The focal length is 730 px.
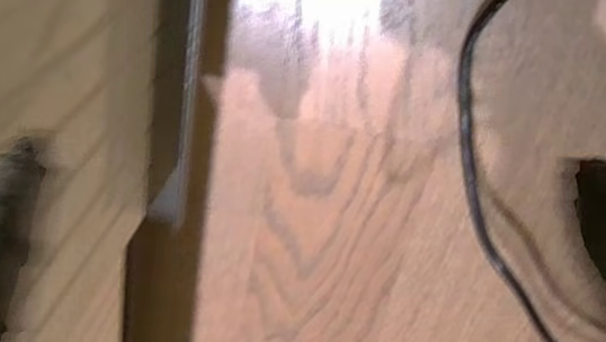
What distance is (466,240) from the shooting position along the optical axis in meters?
0.62

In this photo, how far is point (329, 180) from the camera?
608 millimetres

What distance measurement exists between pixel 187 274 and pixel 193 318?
50 mm

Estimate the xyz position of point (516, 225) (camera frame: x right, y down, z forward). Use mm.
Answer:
(170, 44, 604)

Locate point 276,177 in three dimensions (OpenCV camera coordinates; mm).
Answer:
(-22, 6, 613)

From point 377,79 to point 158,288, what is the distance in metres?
0.28

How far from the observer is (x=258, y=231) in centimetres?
63.8

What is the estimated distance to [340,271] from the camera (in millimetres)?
644

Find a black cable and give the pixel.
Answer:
[468,132]

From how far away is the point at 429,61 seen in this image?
55.6cm

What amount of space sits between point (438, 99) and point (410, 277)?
0.524ft

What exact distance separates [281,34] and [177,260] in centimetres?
23.0

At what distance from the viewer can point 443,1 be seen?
1.761ft

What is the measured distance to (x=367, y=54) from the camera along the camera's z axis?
559mm

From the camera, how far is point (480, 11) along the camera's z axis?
53.7 cm
